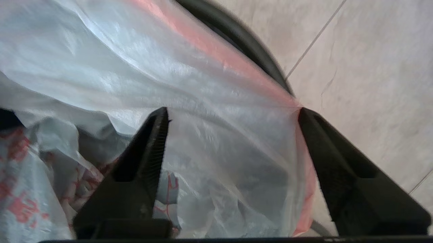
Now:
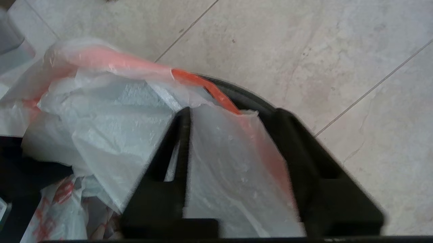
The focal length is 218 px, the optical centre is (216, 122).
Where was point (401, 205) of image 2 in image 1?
[386, 125]
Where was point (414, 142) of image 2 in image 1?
[386, 59]
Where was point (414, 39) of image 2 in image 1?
out of view
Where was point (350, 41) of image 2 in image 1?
out of view
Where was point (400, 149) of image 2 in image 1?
[373, 69]
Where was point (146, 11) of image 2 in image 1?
out of view
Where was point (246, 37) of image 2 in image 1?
out of view
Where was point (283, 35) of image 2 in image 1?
out of view
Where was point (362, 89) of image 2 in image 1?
[323, 18]
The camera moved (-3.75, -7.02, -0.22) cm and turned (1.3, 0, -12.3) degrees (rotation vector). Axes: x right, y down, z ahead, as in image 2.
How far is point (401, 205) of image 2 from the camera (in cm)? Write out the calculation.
In image 1: (386, 125)
Lens distortion: too large to triangulate
Estimated depth ≈ 37.5 cm
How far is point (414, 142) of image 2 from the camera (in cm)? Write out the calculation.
In image 1: (386, 59)
Lens distortion: too large to triangulate
Estimated depth ≈ 36.7 cm
